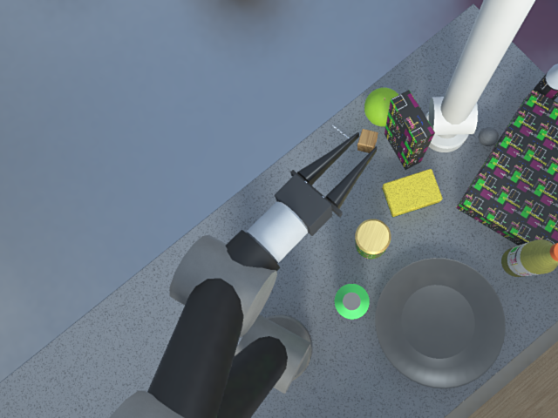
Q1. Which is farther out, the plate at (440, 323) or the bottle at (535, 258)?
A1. plate

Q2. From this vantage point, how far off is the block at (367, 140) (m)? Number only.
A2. 0.723

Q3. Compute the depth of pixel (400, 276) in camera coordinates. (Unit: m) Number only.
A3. 0.981

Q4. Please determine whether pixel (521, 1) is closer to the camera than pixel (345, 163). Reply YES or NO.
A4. YES

